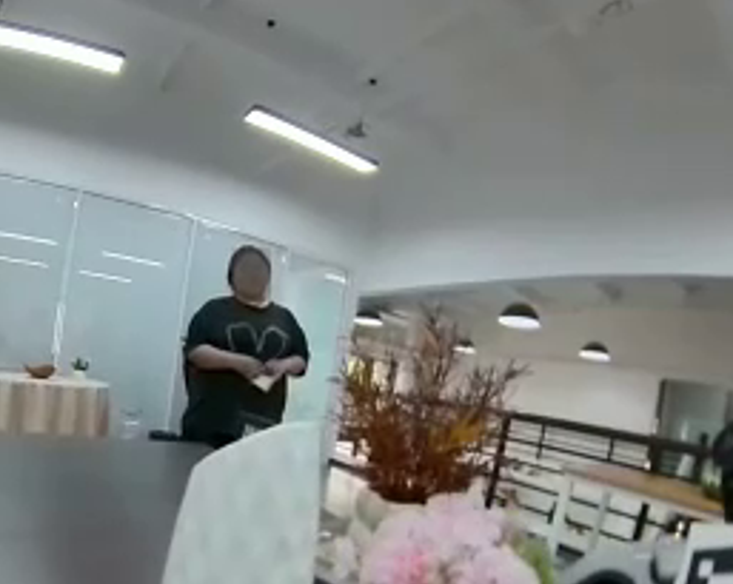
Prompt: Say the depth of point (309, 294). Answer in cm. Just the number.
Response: 483

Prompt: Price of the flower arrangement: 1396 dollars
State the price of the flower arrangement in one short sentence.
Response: The flower arrangement costs 1396 dollars.

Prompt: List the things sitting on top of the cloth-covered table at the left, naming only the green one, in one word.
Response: Plant

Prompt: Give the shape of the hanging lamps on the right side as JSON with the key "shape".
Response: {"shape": "dome"}

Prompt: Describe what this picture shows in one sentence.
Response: A person in a dark T-shirt stands by a frosted glass partition in a bright indoor space, with pink flowers and reddish-brown dried branches in the foreground.

